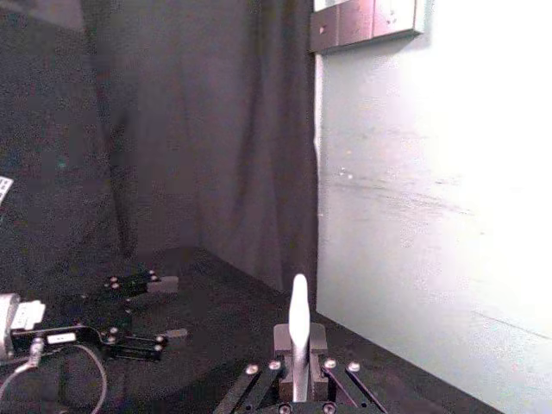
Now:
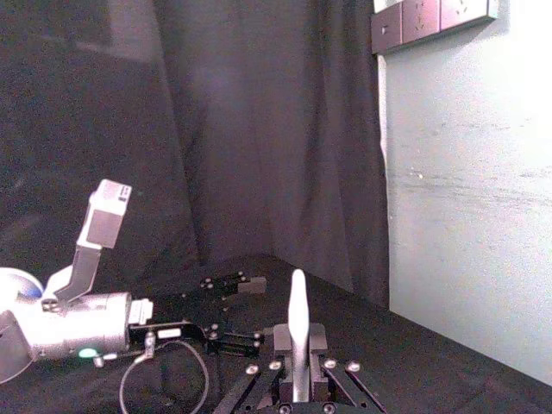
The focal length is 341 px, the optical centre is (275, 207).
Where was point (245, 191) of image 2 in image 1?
[175, 181]
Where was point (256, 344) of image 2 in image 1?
[157, 348]
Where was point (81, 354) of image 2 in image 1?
out of view
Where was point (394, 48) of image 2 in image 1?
[331, 49]
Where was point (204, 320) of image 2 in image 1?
[103, 323]
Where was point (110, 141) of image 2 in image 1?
[19, 118]
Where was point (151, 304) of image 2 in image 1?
[43, 306]
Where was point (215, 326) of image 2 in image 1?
[114, 329]
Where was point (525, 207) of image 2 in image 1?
[438, 212]
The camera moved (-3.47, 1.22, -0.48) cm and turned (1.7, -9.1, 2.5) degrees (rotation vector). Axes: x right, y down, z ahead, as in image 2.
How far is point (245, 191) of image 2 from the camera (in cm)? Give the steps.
Same point in image 1: (175, 181)
Lens distortion: small
With the camera's turn undone = (175, 181) rotated by (-1.7, 9.1, -2.5) degrees = (231, 195)
Disparity in x = 231 − 245 = -14 px
Pixels from centre = 231 − 275 = -44 px
Depth = (focal length × move right − pixels from centre × move ahead) ÷ disparity = (341 × (-3.47) − (-44) × (-0.48)) ÷ (-14) = (-1183.27 − 21.12) ÷ (-14) = -1204.39 ÷ (-14) = 86.0 cm
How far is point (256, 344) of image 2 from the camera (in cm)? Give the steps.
Same point in image 1: (157, 348)
Lens distortion: small
With the camera's turn undone = (157, 348) rotated by (-1.7, 9.1, -2.5) degrees = (220, 358)
Disparity in x = 220 − 256 = -36 px
Pixels from centre = 220 − 275 = -55 px
Depth = (focal length × move right − pixels from centre × move ahead) ÷ disparity = (341 × (-3.47) − (-55) × (-0.48)) ÷ (-36) = (-1183.27 − 26.4) ÷ (-36) = -1209.67 ÷ (-36) = 33.6 cm
